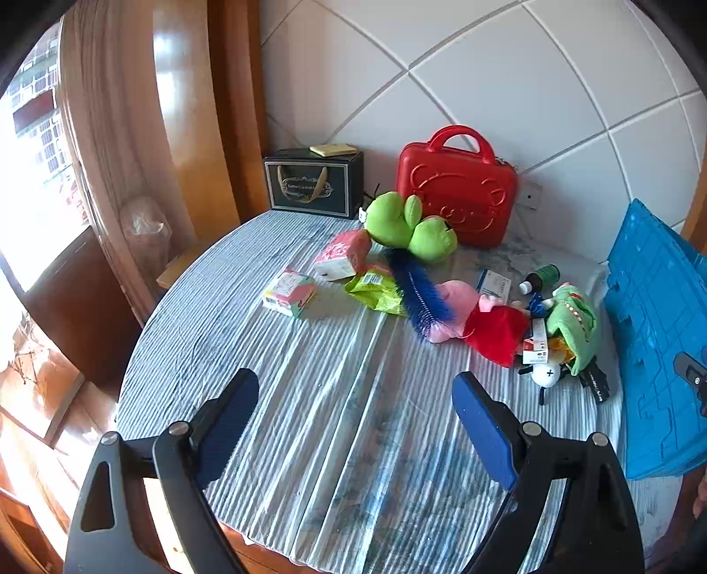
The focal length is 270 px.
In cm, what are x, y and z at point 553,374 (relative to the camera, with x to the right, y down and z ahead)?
(31.1, 11.9, 32.3)

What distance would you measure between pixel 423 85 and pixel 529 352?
25.88 inches

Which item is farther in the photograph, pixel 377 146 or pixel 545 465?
pixel 377 146

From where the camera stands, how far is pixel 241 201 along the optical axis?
33.04 inches

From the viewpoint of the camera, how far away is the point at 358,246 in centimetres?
52.7

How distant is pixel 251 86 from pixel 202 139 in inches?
9.87

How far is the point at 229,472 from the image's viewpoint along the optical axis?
28.5cm

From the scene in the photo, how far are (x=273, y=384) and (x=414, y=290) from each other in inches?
10.53

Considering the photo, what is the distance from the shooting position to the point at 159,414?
332mm

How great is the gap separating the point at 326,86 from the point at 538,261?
76.5 centimetres

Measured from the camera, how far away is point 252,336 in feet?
1.492

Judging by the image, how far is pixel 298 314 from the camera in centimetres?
48.3

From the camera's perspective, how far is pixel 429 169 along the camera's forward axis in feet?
1.725

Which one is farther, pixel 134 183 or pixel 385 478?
pixel 134 183

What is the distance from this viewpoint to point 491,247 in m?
0.605

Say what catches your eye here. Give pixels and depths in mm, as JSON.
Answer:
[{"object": "black gift box", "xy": [314, 183], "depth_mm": 676}, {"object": "yellow-green packet", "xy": [376, 291], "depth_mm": 479}, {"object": "worktop", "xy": [336, 441], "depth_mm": 324}]

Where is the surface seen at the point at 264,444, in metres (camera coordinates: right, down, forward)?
(-0.121, 0.202, 0.319)

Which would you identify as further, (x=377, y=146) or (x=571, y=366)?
(x=377, y=146)
